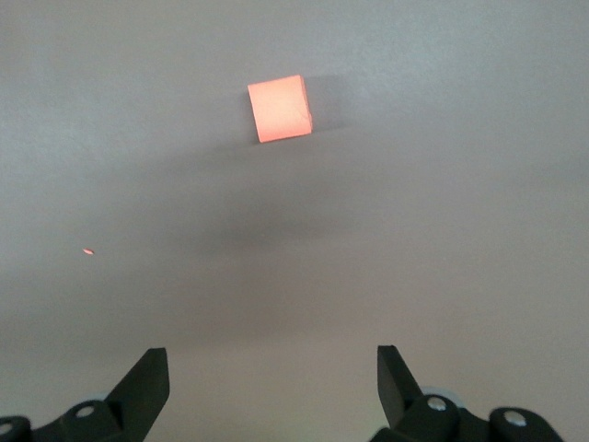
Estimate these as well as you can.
[request] Is the breadth of the orange block at column 279, row 100 smaller than 8 centimetres?
Options: No | Yes
[reply] Yes
